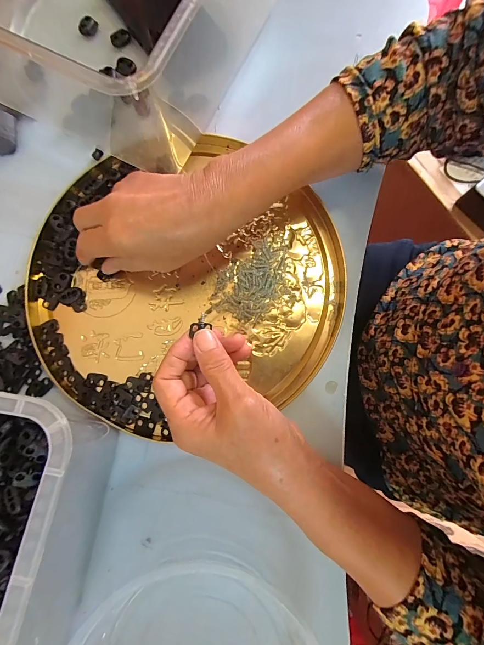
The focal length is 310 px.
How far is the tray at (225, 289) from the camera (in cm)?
30.6
